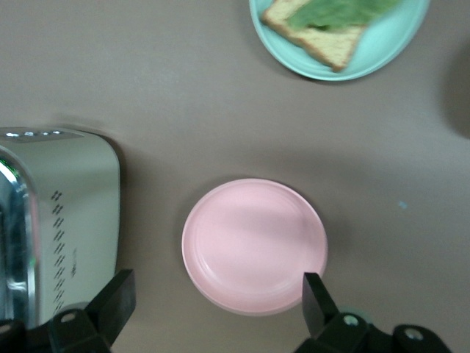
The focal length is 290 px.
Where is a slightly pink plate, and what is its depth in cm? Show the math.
Position in the image: (253, 234)
Edge pixels: (210, 299), (296, 192)
Span in pixels = √((296 - 210)² + (299 - 192)²) = 137 px
Real span ≈ 20.1 cm
Depth = focal length · real span / span in pixels = 290 · 20.1 / 137 = 42.5 cm
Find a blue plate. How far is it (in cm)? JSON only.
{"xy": [387, 36], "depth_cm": 33.8}
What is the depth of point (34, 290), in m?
0.251
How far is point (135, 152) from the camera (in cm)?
39.7
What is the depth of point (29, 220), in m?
0.235
